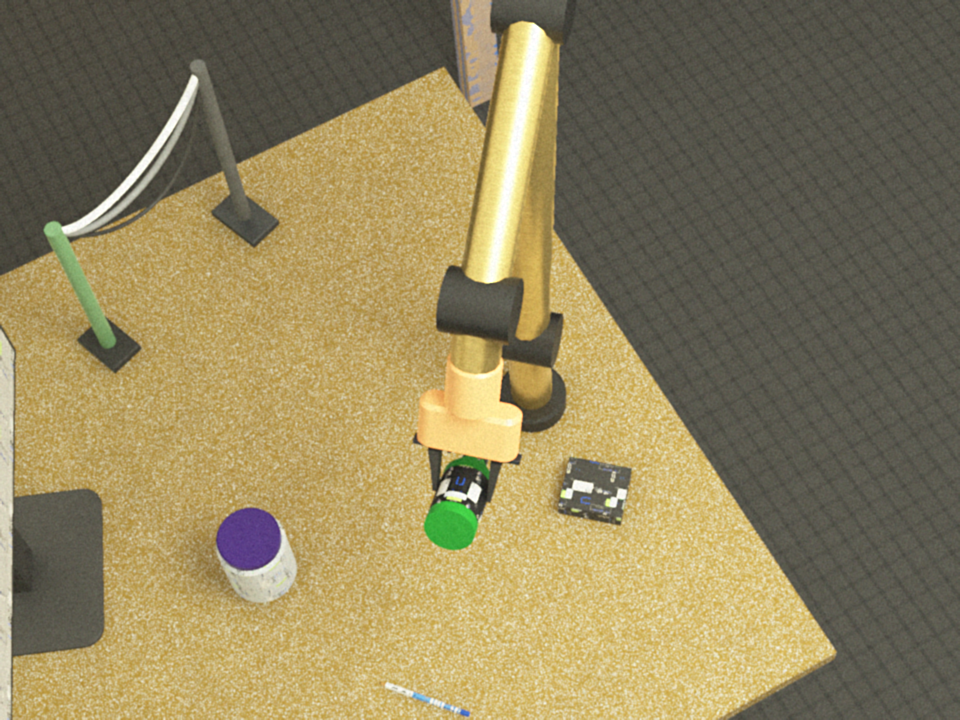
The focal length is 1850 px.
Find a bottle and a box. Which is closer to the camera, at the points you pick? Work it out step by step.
Bottle: pixel (458, 503), depth ~ 199.2 cm
Box: pixel (594, 490), depth ~ 238.4 cm
Compare the depths: 199.2 < 238.4
Closer: bottle
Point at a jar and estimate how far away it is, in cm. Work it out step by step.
Location: (255, 555)
Edge pixels: (224, 569), (287, 540)
Size in the image = sqrt((287 - 224)**2 + (569 - 540)**2) = 69 px
True size ~ 8.6 cm
Distance from the camera = focal length * true size / size in the image = 1850 * 8.6 / 69 = 230.6 cm
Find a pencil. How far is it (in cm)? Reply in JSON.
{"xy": [426, 699], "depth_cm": 228.8}
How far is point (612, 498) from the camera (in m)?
2.377
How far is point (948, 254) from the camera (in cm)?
355.4
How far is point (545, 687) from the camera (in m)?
2.294
